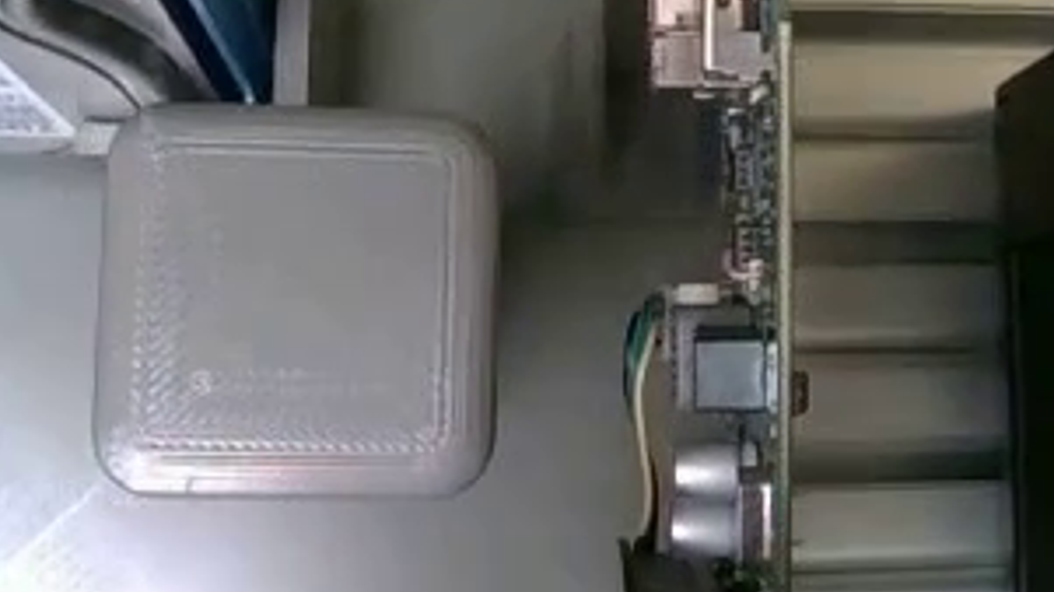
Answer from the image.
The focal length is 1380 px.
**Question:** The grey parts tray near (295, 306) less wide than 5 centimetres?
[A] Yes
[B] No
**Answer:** [A]

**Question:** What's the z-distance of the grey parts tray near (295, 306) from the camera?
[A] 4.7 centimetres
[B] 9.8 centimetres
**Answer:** [B]

